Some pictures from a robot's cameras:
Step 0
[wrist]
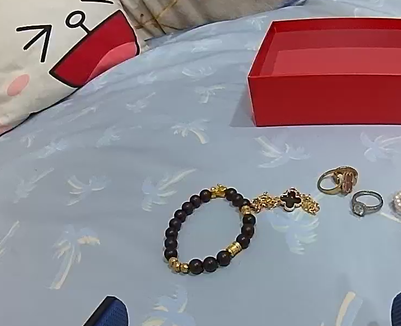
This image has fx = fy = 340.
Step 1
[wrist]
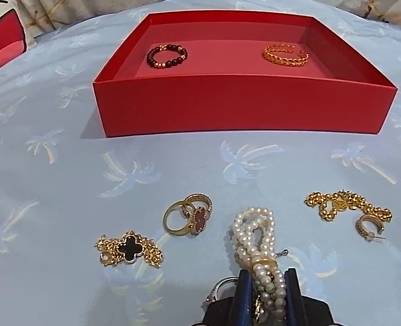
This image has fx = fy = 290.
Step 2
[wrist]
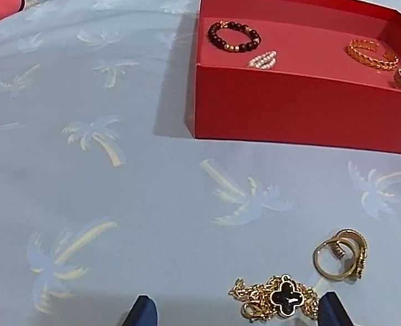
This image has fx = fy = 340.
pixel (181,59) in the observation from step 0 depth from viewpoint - 514 millimeters
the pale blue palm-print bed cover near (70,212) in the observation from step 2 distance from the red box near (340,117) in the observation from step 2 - 160 millimeters
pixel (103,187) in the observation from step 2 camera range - 174 millimeters
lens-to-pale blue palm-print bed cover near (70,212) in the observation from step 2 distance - 161 millimeters
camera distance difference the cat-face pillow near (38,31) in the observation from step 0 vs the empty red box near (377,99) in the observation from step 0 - 232 millimeters
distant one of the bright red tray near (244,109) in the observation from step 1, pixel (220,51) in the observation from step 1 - Pixel (220,51) in the observation from step 1
